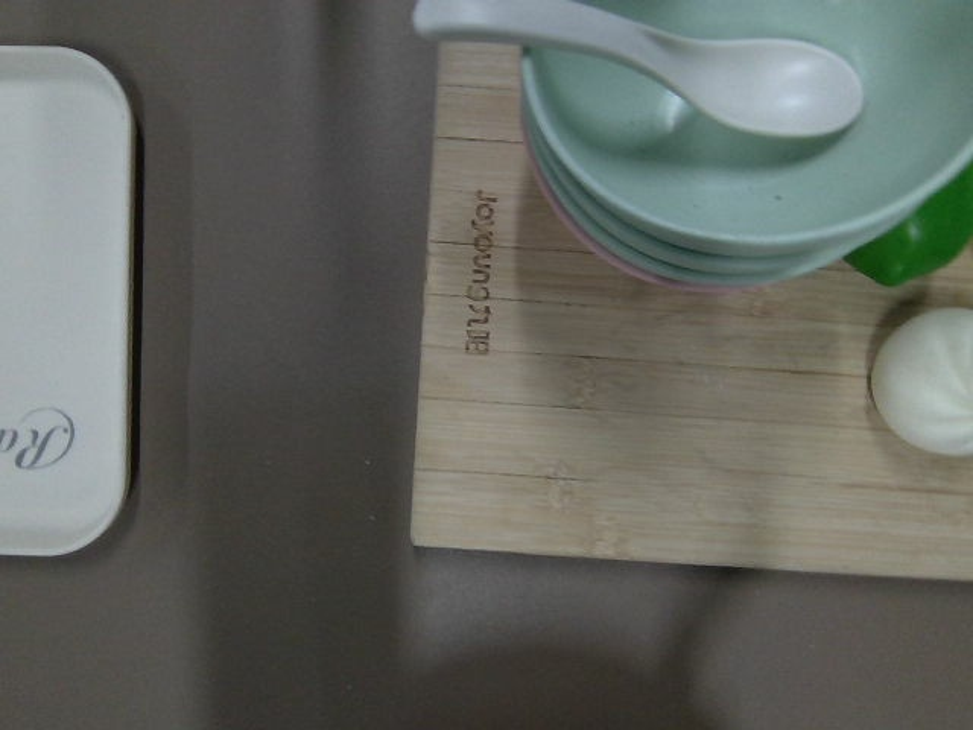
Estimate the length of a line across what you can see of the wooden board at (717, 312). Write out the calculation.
Actual span: about 19.7 cm
Edge pixels: (426, 294), (893, 324)
Span in pixels = sqrt((893 - 426)^2 + (324 - 294)^2) = 468 px
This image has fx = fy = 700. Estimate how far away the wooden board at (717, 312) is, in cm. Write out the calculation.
Distance from the camera = focal length * actual span / span in pixels = 700 * 19.7 / 468 = 29.5 cm
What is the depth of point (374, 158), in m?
0.305
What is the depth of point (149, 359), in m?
0.306
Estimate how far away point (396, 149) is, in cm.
30.5
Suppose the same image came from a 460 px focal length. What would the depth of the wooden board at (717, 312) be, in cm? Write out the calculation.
Distance from the camera = focal length * actual span / span in pixels = 460 * 19.7 / 468 = 19.4 cm
